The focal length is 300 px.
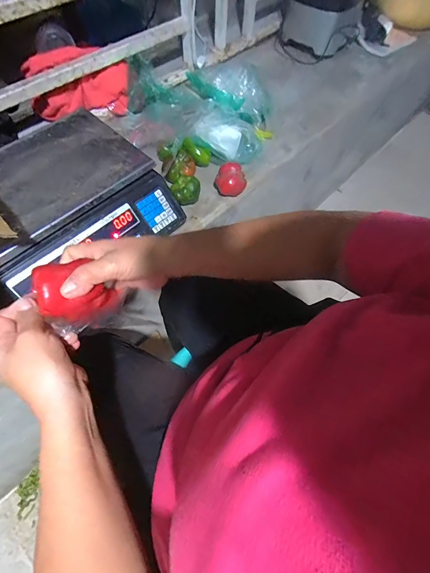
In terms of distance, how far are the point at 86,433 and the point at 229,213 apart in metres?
0.537

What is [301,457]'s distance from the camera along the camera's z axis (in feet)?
0.568

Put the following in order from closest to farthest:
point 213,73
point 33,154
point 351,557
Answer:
point 351,557, point 33,154, point 213,73

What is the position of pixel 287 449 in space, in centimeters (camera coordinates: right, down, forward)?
(4.3, 9.6, 18.0)

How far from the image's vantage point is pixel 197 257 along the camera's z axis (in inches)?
13.25

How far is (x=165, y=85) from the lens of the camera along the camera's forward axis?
0.817m

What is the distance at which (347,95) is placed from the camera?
3.087 ft

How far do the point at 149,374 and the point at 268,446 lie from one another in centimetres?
28.7

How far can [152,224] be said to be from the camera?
23.00 inches

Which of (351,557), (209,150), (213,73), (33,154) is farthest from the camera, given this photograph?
(213,73)

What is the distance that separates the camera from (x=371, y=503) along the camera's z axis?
0.144 metres

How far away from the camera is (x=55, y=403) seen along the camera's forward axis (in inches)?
10.27

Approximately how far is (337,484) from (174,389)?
30.2cm

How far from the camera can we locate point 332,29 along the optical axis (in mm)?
893

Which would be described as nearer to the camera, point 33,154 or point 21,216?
point 21,216

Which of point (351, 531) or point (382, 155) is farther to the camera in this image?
point (382, 155)

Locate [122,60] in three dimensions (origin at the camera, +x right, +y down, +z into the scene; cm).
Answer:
(-21.3, -52.3, 70.6)

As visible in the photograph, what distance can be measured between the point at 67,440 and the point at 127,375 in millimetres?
170

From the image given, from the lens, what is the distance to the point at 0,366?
0.877ft

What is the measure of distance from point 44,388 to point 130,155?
0.445 meters

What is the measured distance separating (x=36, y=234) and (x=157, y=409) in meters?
0.323

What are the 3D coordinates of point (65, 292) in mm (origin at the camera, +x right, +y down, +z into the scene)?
(-137, 5, 280)

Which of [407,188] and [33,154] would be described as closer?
[33,154]
